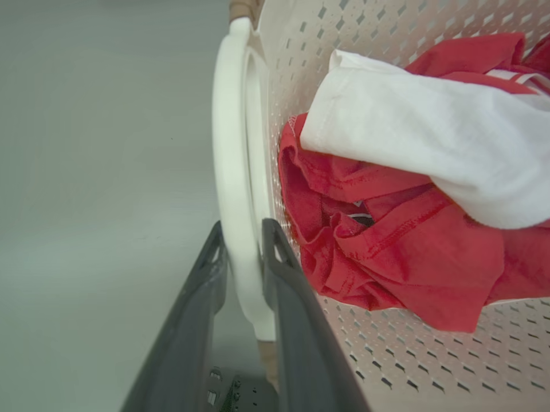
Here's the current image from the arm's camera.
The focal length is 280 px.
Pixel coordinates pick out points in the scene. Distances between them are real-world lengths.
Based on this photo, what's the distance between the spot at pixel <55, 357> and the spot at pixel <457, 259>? Just about 18.2 in.
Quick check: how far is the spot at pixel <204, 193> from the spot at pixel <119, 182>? I'd say 4.5 in.
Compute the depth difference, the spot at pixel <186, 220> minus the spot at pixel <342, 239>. Around 7.4 in deeper.
